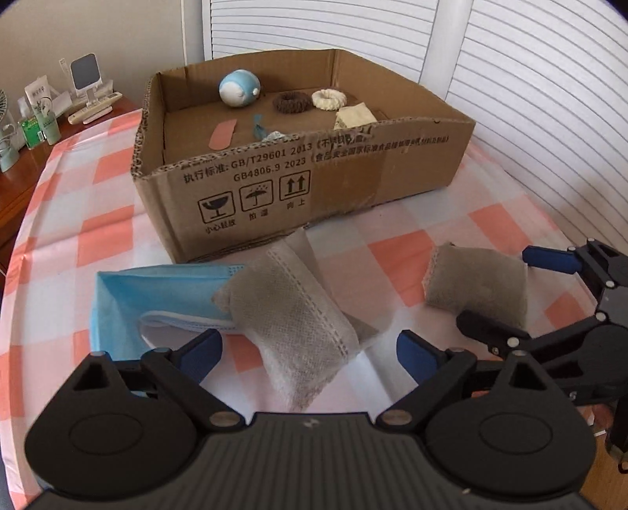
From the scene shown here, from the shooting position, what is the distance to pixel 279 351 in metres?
0.137

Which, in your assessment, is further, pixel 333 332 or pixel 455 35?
pixel 455 35

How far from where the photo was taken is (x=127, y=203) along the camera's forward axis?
0.222 metres

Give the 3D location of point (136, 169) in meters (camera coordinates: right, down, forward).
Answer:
(-0.092, -0.050, 0.128)

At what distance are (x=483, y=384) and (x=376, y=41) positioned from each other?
568 mm

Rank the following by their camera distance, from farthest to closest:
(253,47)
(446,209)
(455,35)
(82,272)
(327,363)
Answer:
(253,47) > (455,35) > (446,209) > (82,272) > (327,363)

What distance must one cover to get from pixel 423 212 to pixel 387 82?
0.545ft

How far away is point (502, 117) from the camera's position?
1.076 feet

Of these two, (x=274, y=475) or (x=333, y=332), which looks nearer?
(x=274, y=475)

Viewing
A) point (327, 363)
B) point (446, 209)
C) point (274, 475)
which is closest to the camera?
point (274, 475)

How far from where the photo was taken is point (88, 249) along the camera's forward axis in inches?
7.44

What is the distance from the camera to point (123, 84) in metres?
0.642

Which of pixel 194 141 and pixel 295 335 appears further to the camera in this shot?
pixel 194 141

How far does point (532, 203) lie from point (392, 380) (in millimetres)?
273

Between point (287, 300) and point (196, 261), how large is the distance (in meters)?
0.079

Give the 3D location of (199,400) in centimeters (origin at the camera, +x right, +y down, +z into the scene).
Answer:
(-2.9, 3.6, 6.7)

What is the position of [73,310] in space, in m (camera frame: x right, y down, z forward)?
(-0.171, 0.034, 0.158)

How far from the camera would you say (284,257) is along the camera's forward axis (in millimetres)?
158

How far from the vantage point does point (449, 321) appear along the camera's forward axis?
177 mm

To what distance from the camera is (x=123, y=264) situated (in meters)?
0.186

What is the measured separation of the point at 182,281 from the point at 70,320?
10.8 centimetres

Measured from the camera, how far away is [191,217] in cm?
15.6

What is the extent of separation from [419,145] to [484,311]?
0.126 m
